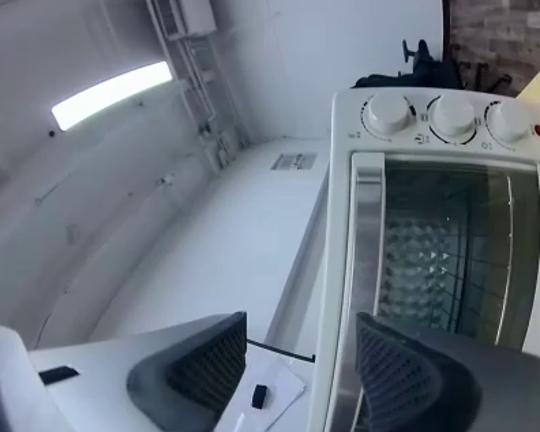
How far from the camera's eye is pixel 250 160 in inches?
113.92

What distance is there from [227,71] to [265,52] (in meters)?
0.648

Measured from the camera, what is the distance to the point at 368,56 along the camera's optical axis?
1.841 metres

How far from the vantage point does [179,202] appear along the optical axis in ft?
7.376

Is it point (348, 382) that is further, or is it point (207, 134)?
point (207, 134)

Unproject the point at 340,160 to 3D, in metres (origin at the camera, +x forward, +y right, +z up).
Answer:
(0.182, 0.065, 0.053)

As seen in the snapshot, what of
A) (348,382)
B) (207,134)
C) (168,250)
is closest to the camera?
(348,382)

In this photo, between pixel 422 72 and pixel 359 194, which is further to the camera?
pixel 422 72

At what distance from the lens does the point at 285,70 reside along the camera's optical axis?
7.637 feet

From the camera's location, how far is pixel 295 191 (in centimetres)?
206.2

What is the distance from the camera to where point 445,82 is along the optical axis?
3.096ft

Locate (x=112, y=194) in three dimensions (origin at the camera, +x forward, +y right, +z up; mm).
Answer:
(1865, -1598, 215)

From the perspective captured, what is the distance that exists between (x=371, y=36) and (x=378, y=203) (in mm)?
2683

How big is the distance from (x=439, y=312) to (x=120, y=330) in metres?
2.054

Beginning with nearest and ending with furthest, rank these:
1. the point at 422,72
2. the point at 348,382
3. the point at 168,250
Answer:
the point at 348,382, the point at 422,72, the point at 168,250

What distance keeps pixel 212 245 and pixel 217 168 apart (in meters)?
1.380

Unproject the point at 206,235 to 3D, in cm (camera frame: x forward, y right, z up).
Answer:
(195.7, -60.7, -18.1)

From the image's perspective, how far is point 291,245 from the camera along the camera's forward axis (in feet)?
5.146

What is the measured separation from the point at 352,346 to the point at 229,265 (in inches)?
60.12

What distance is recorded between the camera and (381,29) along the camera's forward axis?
5.180 ft

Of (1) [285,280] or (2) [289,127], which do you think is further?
(2) [289,127]

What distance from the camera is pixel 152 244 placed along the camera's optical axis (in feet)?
6.889

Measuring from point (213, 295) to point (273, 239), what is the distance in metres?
0.629
